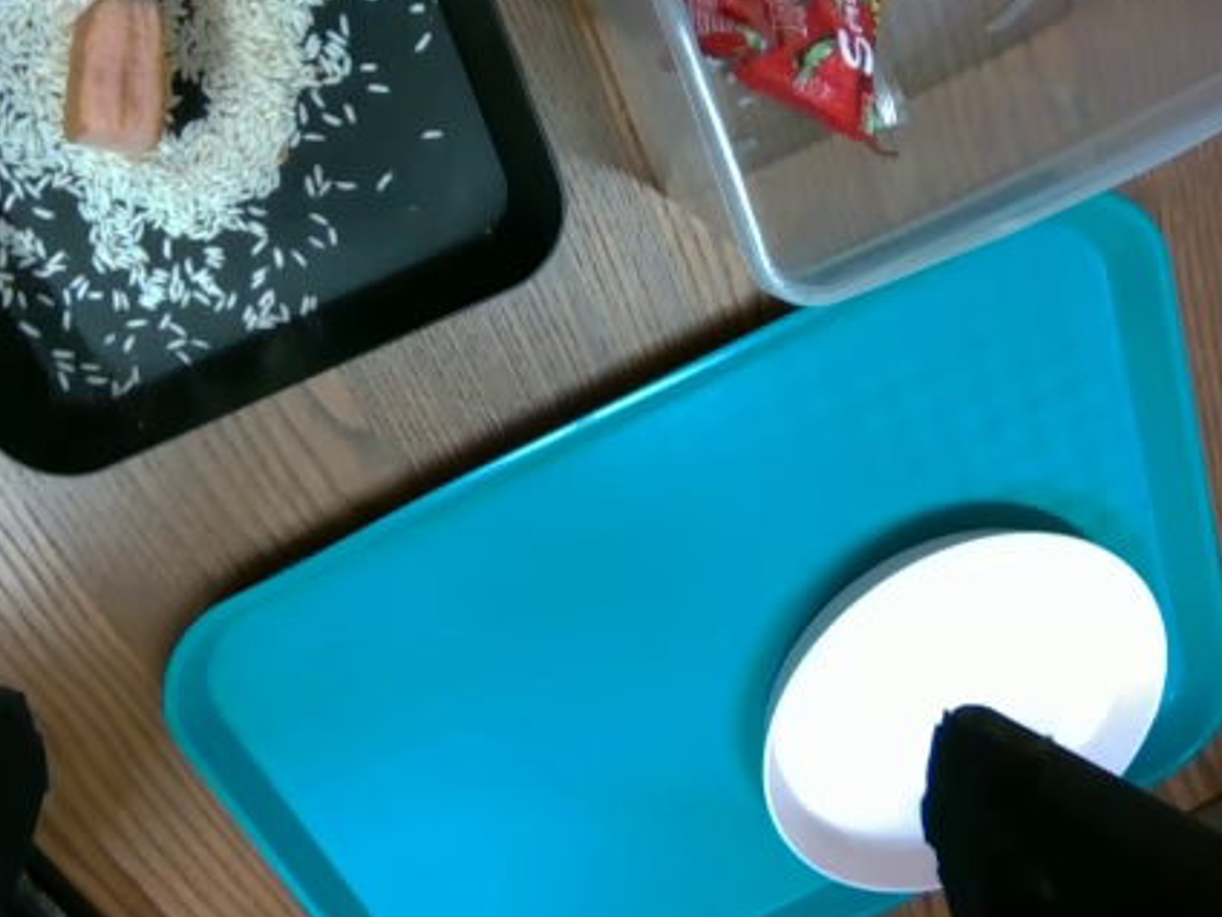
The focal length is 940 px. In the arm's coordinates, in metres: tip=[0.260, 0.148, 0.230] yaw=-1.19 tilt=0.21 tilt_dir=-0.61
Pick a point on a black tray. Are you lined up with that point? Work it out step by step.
Black tray: pixel (404, 275)
Going straight down, the gripper lands at: (365, 277)
Offset right in the picture ≈ 0.013 m
Offset up in the picture ≈ 0.000 m
Picture right, in the arm's axes = (cos(yaw), sin(yaw)) = (cos(-1.19), sin(-1.19)) = (0.372, -0.928)
Picture up, in the arm's axes = (-sin(yaw), cos(yaw)) = (0.928, 0.372)
Move = offset right × picture right + offset up × picture up = 0.013 × (0.372, -0.928) + 0.000 × (0.928, 0.372) = (0.005, -0.012) m
Goal = tip + move = (0.260, 0.148) + (0.005, -0.012) = (0.265, 0.136) m
Distance to move = √(0.005² + (-0.012)²) = 0.013 m
Lined up (within 0.02 m)? 0.013 < 0.02, so yes
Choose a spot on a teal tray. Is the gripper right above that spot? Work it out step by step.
Teal tray: pixel (468, 705)
Going straight down, the gripper lands at: (365, 277)
Offset right in the picture ≈ 0.034 m
Offset up in the picture ≈ -0.178 m
Picture right, in the arm's axes = (cos(yaw), sin(yaw)) = (cos(-1.19), sin(-1.19)) = (0.372, -0.928)
Picture up, in the arm's axes = (-sin(yaw), cos(yaw)) = (0.928, 0.372)
Move = offset right × picture right + offset up × picture up = 0.034 × (0.372, -0.928) + (-0.178) × (0.928, 0.372) = (-0.153, -0.098) m
Goal = tip + move = (0.260, 0.148) + (-0.153, -0.098) = (0.107, 0.050) m
Distance to move = √((-0.153)² + (-0.098)²) = 0.182 m
Lined up (within 0.02 m)? 0.182 ≥ 0.02, so no
